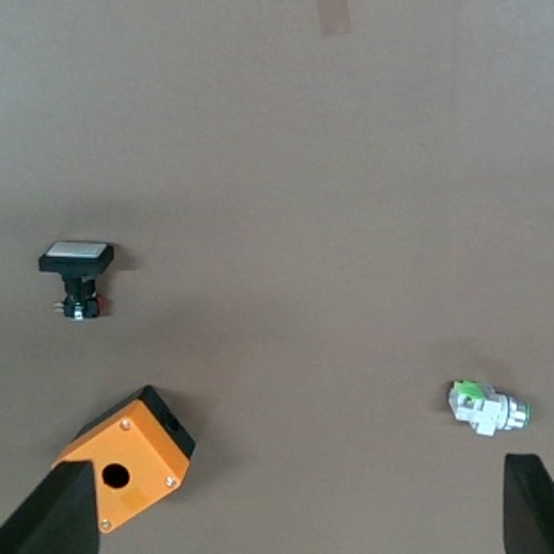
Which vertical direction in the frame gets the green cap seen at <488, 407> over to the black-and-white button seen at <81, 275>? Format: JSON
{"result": "up"}

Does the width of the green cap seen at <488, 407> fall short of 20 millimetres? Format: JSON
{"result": false}

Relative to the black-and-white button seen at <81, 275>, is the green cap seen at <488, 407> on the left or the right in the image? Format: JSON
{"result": "right"}

